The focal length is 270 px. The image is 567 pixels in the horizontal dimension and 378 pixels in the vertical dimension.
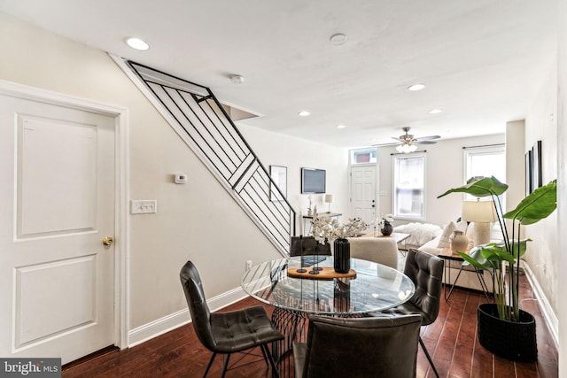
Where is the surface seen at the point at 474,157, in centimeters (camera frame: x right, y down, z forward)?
(430, -72, 617)

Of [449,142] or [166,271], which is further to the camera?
[449,142]

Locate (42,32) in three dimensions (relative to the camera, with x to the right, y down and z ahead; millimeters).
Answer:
(-1709, -1114, 1948)

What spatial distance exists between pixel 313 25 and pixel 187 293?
1954 mm

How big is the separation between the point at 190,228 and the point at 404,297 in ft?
6.91

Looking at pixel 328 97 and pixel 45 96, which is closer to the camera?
pixel 45 96

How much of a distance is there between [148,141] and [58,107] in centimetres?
68

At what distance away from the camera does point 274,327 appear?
78.7 inches

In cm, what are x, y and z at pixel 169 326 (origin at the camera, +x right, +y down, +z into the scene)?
(-113, 136, 271)

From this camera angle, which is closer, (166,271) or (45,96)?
(45,96)

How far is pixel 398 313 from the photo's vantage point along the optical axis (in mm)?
2064

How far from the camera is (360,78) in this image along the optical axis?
2.84m

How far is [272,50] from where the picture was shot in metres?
2.27

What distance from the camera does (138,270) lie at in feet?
8.15

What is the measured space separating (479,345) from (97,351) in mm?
3310

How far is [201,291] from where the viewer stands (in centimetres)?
182

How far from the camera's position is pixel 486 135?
19.4ft

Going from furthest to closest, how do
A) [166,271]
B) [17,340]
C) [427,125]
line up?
[427,125] > [166,271] > [17,340]

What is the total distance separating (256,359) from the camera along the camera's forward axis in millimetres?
2248

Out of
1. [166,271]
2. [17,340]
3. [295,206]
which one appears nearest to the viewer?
[17,340]

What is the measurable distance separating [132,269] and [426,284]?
2498mm

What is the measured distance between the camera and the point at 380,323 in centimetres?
115

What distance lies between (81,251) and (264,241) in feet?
6.81
